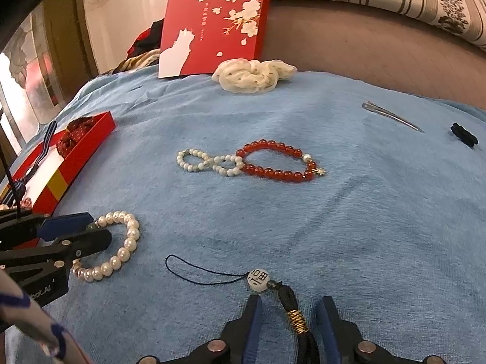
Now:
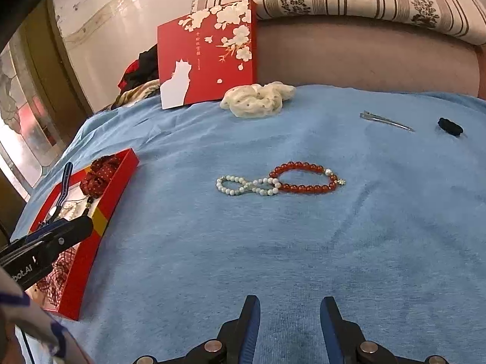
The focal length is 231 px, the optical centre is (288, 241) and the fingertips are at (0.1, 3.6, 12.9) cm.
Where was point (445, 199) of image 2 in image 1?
[448, 213]
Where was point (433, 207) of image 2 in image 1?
[432, 220]
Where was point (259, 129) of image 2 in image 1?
[243, 104]
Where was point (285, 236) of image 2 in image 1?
[230, 227]
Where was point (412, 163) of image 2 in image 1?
[414, 163]
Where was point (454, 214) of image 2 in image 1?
[457, 233]
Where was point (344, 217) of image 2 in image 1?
[313, 215]
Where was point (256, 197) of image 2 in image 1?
[214, 177]
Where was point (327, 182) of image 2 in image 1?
[303, 169]
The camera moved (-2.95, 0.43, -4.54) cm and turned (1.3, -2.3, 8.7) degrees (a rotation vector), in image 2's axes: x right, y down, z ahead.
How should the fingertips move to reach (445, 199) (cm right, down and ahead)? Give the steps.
Match in image 1: (448, 213)
Lens distortion: too large to triangulate
Estimated depth: about 19.9 cm
Right of the camera: about 16.4 cm
Down from the camera: about -4.5 cm
From the fingertips = (right, down, depth) - fingertips = (16.4, -4.5, 19.9) - (0.1, 3.6, 12.9) = (16.3, -8.1, 7.0) cm
Between the fingers? no
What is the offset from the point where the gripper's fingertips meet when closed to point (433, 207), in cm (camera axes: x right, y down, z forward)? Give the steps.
Match in image 1: (432, 220)
Lens distortion: too large to triangulate
Estimated depth: about 19.6 cm
Right of the camera: about 14.4 cm
Down from the camera: about -3.5 cm
From the fingertips = (right, down, depth) - fingertips = (14.4, -3.5, 19.6) - (0.1, 3.6, 12.9) = (14.3, -7.1, 6.7) cm
Between the fingers? no
